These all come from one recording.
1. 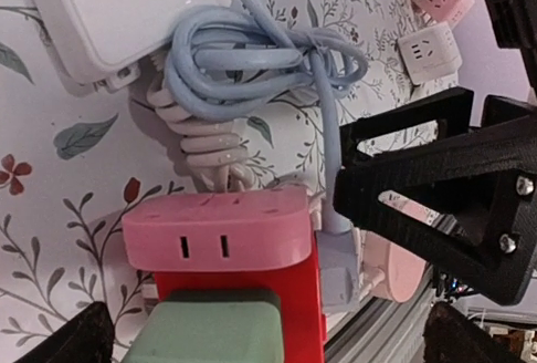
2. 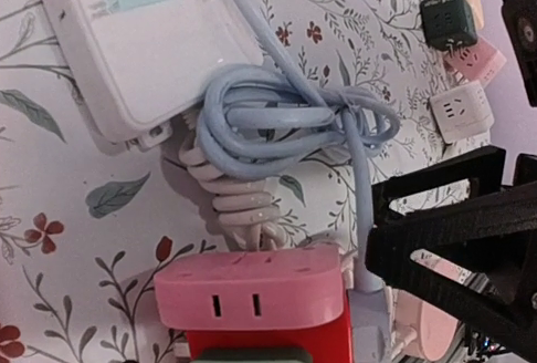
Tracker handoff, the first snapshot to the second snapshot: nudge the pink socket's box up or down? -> down
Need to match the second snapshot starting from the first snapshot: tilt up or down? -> up
